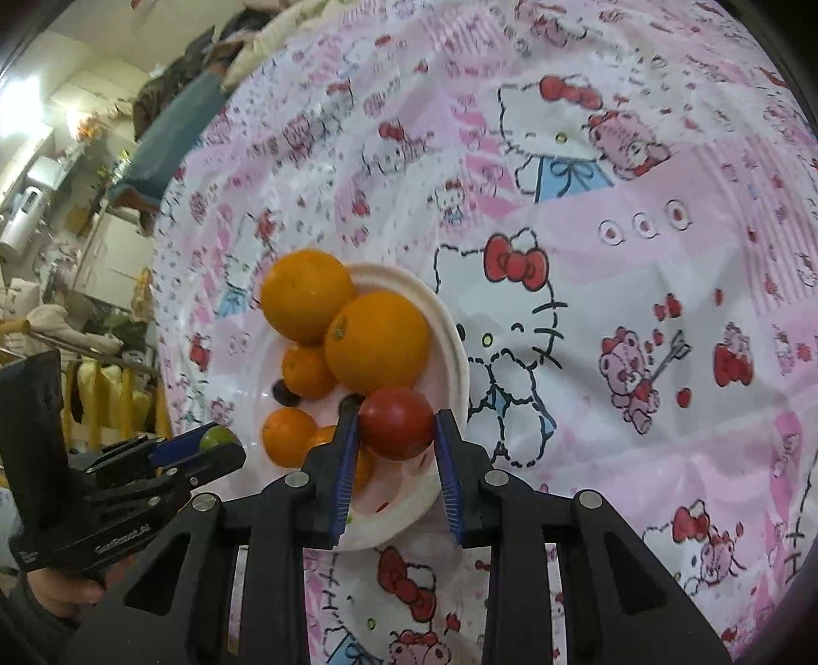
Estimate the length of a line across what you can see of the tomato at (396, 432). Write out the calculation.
True size ≈ 3.0 cm
Edges: (396, 386), (396, 460)
Apparent size = 460 - 386 = 74 px
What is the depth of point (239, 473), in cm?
24.8
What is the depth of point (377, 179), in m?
0.24
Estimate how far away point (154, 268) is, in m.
0.38
